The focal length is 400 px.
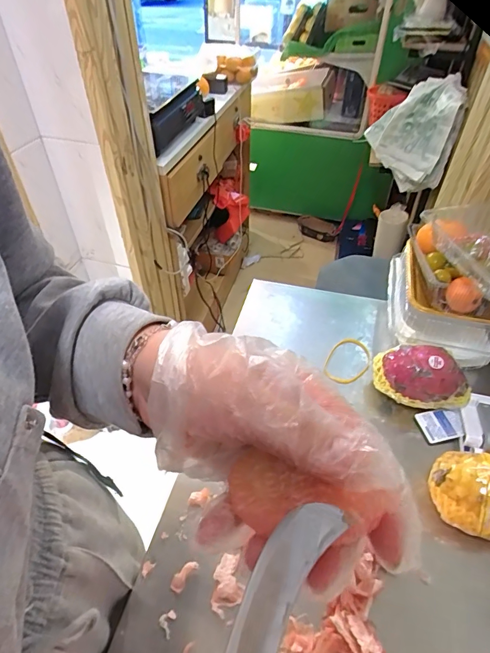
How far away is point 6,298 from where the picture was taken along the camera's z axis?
192 millimetres

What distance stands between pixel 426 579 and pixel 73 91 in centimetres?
91.7

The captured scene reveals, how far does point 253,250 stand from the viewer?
217.8 centimetres

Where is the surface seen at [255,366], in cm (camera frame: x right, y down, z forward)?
(0.4, 1.7, 16.9)

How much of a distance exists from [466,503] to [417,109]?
4.120 feet

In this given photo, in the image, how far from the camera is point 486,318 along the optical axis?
548 millimetres

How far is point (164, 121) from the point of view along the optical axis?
0.991 metres

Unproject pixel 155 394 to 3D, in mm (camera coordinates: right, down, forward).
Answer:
(-38, 29, 172)

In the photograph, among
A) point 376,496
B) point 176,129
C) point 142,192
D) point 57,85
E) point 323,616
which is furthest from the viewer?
point 176,129

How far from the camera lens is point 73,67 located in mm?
703

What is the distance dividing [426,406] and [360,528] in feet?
1.501

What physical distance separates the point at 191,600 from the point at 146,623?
0.047 m

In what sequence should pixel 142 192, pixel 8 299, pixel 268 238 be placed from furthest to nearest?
1. pixel 268 238
2. pixel 142 192
3. pixel 8 299

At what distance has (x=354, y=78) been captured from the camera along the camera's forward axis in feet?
6.181

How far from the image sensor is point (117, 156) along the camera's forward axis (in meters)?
0.829

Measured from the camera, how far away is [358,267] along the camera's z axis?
139.3 centimetres

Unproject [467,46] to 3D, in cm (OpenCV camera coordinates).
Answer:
(62.7, -79.0, 113.1)

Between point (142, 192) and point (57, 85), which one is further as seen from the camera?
point (142, 192)

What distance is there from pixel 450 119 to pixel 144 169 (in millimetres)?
954

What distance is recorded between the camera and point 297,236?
87.01 inches

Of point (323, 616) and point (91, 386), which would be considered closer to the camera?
point (91, 386)

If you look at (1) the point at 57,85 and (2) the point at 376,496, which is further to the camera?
(1) the point at 57,85

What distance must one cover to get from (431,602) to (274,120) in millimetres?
2068
